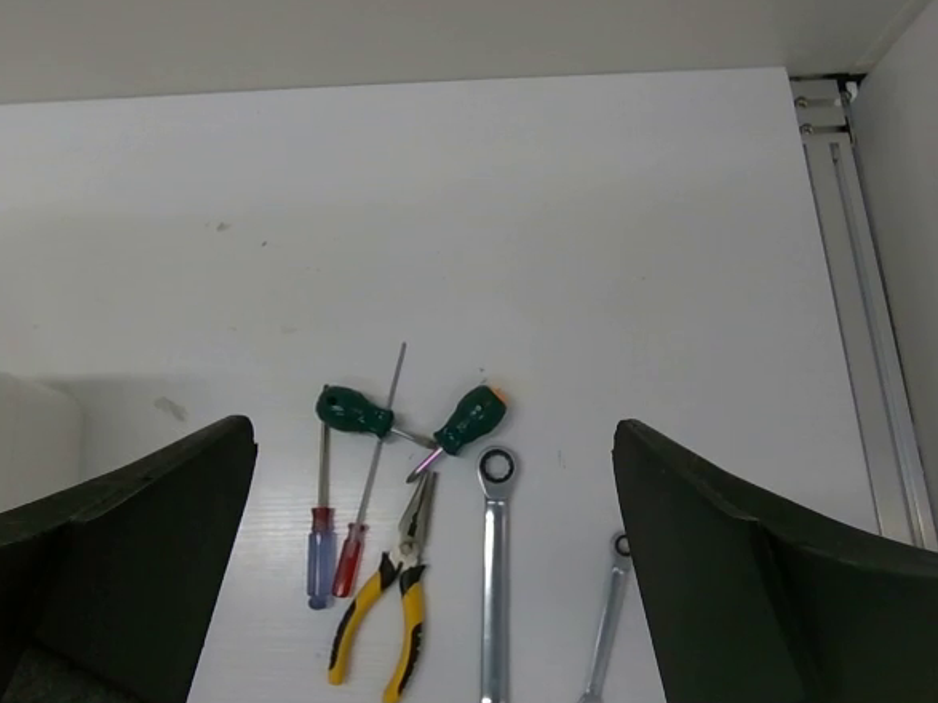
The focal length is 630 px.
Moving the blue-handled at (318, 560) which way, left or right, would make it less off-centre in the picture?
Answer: Right.
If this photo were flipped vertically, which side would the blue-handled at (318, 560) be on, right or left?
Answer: Left.
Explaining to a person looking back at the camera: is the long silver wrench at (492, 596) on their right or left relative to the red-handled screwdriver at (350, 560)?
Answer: Left.
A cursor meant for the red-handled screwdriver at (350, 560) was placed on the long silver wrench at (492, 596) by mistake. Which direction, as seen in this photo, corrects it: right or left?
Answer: Left.
